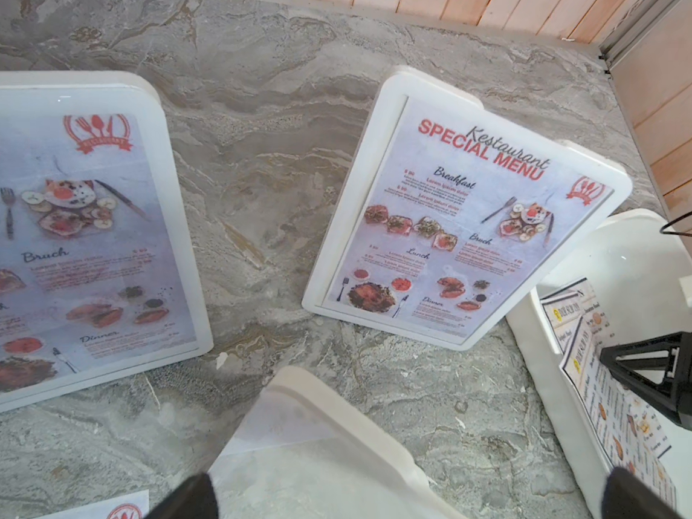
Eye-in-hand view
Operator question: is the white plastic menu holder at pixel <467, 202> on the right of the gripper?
Yes.

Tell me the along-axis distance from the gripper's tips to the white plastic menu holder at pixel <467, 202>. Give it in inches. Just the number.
7.4

